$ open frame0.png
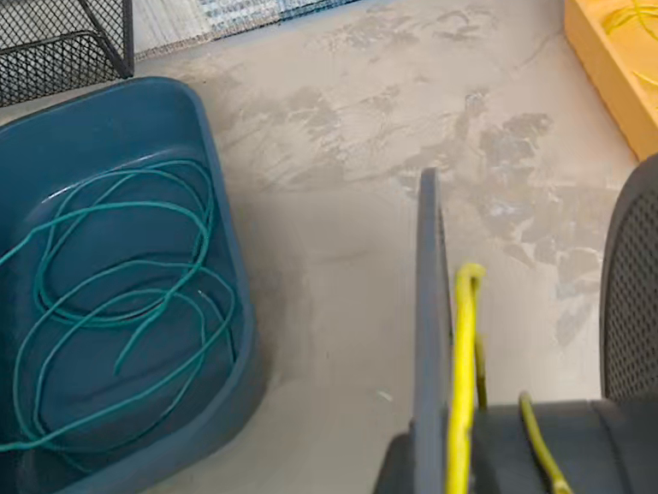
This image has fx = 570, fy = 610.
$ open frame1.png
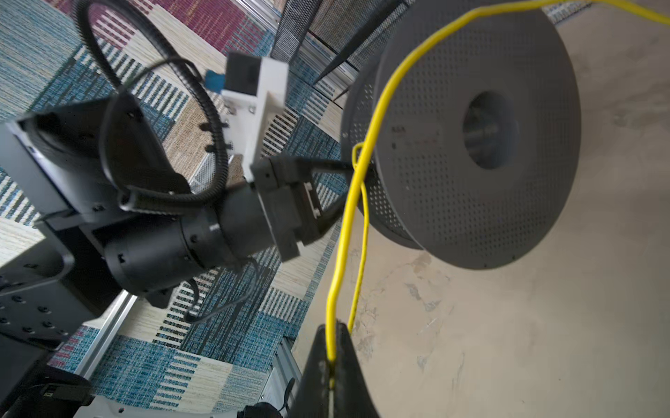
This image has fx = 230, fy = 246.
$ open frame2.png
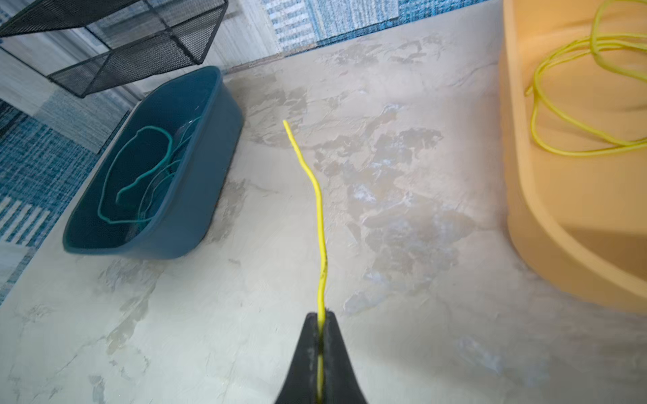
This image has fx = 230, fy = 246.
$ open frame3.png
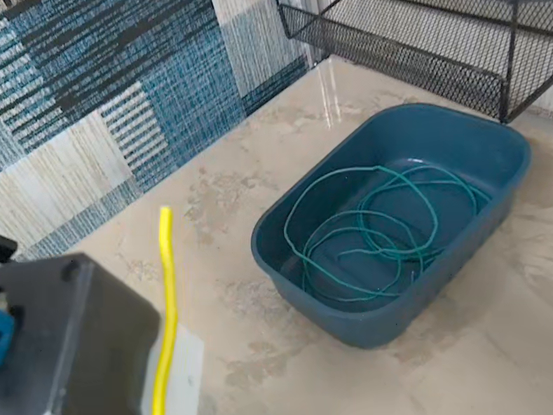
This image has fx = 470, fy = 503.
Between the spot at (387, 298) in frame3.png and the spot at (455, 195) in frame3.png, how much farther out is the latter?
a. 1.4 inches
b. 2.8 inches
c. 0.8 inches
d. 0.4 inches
b
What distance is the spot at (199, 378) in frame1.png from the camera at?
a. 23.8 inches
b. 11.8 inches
a
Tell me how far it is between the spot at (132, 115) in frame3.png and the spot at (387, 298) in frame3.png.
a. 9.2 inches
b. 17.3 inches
b
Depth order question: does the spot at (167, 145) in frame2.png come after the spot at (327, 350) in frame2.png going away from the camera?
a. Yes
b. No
a
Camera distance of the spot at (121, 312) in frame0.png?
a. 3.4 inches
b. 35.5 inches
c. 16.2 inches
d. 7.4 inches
c
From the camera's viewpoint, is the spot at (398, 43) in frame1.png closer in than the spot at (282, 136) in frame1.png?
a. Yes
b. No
a
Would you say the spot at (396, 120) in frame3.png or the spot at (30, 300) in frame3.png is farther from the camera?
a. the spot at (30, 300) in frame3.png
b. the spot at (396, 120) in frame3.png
b
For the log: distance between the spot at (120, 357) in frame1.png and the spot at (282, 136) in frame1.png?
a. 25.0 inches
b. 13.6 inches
a
